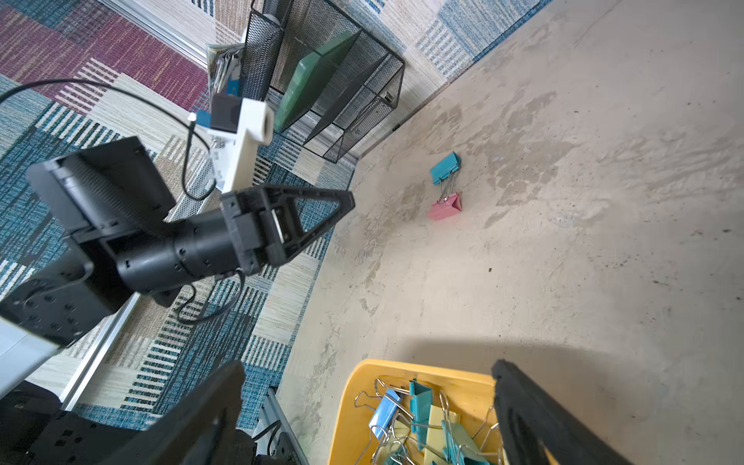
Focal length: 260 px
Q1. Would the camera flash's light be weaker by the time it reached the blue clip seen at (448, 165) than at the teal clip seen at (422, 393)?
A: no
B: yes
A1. B

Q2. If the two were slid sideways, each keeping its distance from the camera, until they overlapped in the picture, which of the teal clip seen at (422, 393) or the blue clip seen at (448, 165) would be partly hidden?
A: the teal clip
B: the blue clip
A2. B

